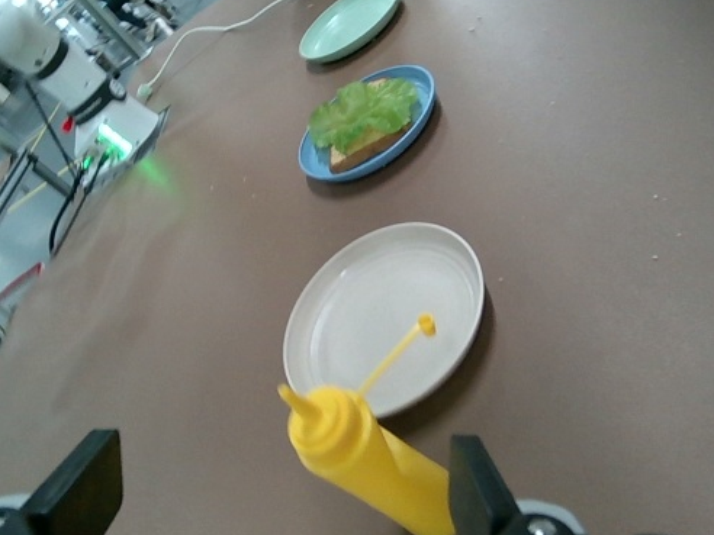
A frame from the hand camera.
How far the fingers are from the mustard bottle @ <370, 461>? About 15.0 centimetres straight-line.
